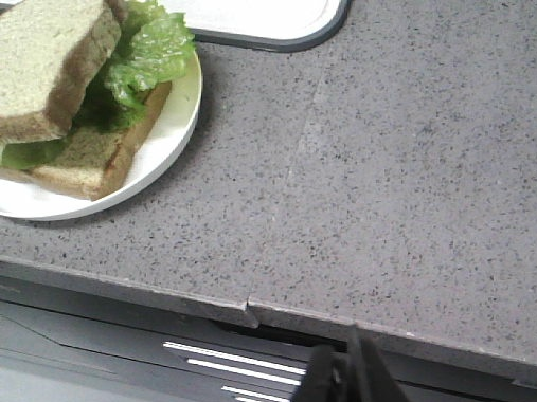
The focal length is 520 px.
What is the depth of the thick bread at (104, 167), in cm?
35.4
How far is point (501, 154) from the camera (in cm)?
34.0
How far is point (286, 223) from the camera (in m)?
0.327
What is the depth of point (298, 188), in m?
0.338
